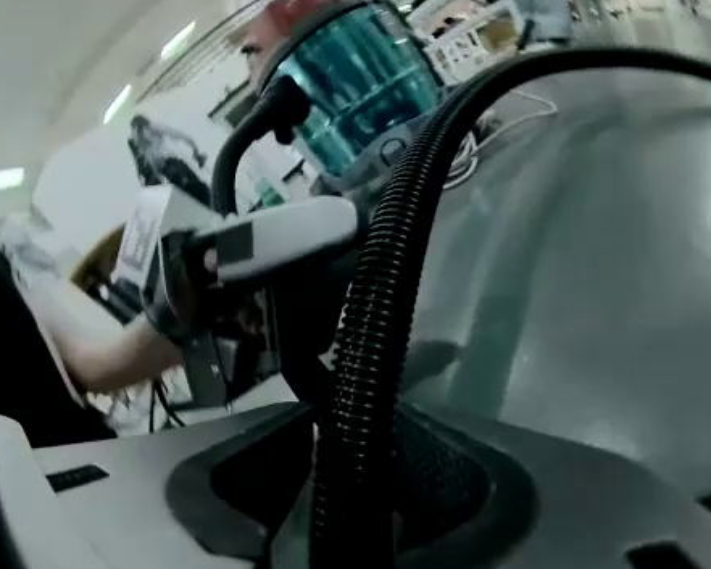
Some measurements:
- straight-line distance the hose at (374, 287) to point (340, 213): 4.1 centimeters
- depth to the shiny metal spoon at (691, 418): Not in view
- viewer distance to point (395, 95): 36.7 centimeters
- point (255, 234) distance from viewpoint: 11.4 centimeters
